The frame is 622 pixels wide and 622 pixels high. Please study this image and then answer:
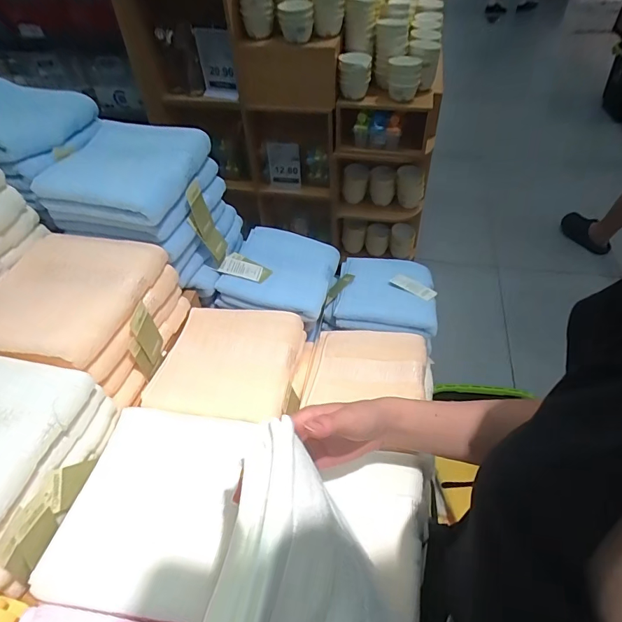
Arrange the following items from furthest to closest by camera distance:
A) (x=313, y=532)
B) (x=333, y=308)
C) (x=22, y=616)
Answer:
(x=333, y=308) > (x=22, y=616) > (x=313, y=532)

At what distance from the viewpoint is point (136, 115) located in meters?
1.927

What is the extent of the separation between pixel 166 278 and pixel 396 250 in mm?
1658

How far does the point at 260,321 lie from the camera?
1.921ft

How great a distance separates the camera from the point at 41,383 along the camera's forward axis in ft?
1.301

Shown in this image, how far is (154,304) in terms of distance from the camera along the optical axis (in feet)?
1.706

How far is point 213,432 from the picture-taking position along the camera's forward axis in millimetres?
451

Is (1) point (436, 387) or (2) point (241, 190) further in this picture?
(2) point (241, 190)

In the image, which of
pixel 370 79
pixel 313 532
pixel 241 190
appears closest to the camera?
pixel 313 532

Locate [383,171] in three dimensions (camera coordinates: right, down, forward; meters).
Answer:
(0.308, -0.586, 1.759)

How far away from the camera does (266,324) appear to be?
1.907ft

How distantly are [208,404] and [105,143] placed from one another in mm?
406

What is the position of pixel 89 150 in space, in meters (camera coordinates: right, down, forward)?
(-0.306, -0.223, 0.592)

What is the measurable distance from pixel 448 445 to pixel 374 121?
1.445 meters

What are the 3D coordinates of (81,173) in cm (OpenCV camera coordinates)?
(-29.4, -17.6, 54.8)

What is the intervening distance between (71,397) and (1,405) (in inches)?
2.16

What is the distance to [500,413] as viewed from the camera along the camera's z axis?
428 millimetres

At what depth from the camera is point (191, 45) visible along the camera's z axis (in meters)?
1.590

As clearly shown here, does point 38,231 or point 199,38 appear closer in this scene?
point 38,231

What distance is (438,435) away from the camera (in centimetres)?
41.2

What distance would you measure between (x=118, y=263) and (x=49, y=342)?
0.127 meters

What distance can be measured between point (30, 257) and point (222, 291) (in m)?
0.243
